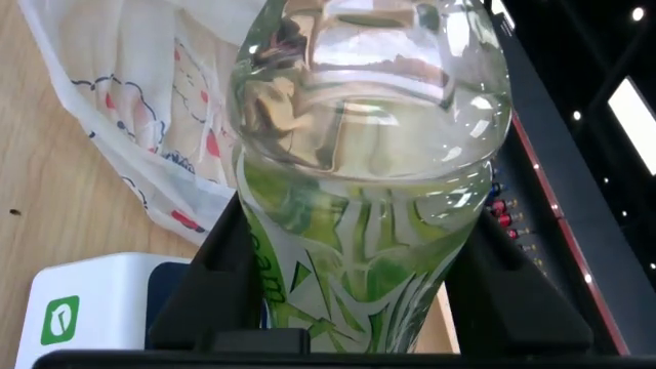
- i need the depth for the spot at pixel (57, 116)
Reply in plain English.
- It's 0.192m away.
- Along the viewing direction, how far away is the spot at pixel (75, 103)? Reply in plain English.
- I'd estimate 0.188m.
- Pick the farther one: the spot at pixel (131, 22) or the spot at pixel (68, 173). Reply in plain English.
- The spot at pixel (131, 22).
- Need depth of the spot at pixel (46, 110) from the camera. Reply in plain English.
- It's 0.187m away.
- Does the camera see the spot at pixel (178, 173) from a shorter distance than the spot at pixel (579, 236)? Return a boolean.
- true
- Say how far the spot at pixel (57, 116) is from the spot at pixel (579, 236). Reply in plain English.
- About 3.423m apart.
